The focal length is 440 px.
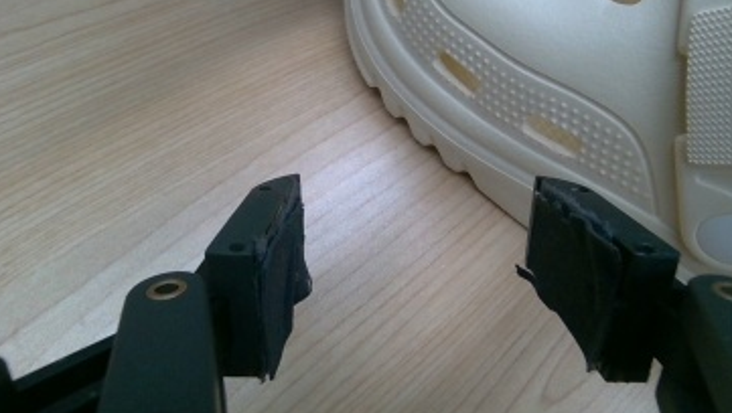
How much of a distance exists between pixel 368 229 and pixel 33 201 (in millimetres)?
108

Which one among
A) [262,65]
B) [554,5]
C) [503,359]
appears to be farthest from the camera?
[262,65]

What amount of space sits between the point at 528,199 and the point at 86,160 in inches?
5.93

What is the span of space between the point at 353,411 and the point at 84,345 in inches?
3.17

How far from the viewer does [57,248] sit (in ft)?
0.444

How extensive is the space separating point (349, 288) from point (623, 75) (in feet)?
0.332

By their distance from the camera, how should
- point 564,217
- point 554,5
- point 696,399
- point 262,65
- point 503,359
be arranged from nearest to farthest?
point 696,399, point 564,217, point 554,5, point 503,359, point 262,65

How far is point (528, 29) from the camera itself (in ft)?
0.411

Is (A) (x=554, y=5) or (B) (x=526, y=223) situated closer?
(A) (x=554, y=5)

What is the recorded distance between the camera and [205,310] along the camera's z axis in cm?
6.5

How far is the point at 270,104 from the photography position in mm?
167

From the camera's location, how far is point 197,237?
0.143 meters

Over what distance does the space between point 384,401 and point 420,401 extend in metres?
0.011

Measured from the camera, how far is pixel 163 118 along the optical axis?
0.157 meters

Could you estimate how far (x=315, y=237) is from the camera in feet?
0.492

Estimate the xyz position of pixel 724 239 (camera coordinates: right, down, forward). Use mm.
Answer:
(96, 9, 115)

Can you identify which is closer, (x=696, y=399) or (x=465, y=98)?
(x=696, y=399)

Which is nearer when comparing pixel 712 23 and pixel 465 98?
pixel 712 23

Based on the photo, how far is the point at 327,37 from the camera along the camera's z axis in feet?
0.602

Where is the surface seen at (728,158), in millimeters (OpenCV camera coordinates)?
(87, -11, 103)

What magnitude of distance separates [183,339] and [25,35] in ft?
0.540

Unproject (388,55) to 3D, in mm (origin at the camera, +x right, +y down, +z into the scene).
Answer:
(8, -54, 157)

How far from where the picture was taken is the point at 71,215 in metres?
0.140
